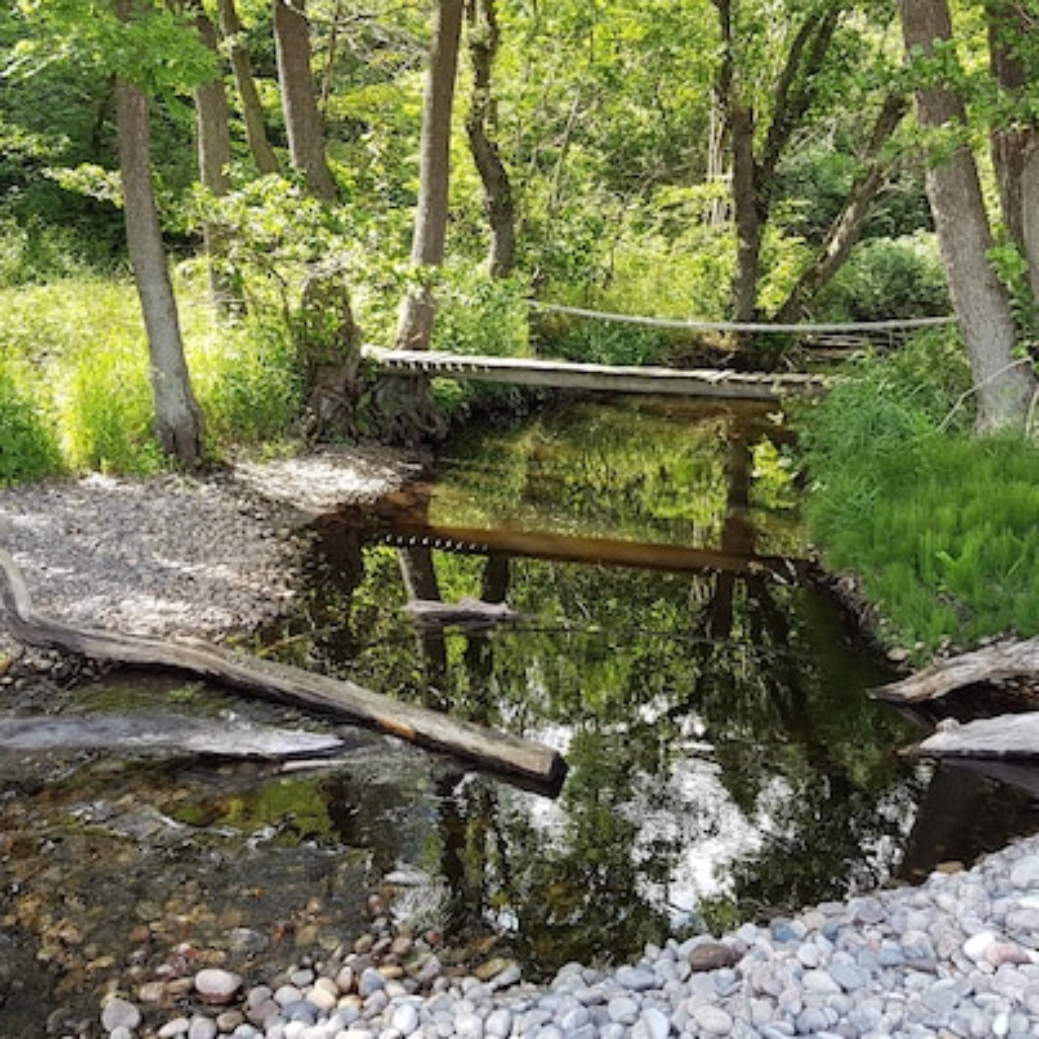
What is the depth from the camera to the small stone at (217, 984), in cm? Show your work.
Opposite edges: (192, 984), (242, 984)
Actual size across the view ≈ 14.0 cm
Apparent size = 242 − 192 = 50 px
Focal length ≈ 1060 px
Depth = focal length × actual size / apparent size = 1060 × 14.0 / 50 = 296.8 cm
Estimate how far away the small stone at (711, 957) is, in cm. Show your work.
Opposite edges: (688, 963), (741, 953)
Actual size across the view ≈ 15.3 cm
Apparent size = √((741 − 688)² + (963 − 953)²) = 54 px
Depth = focal length × actual size / apparent size = 1060 × 15.3 / 54 = 300.3 cm
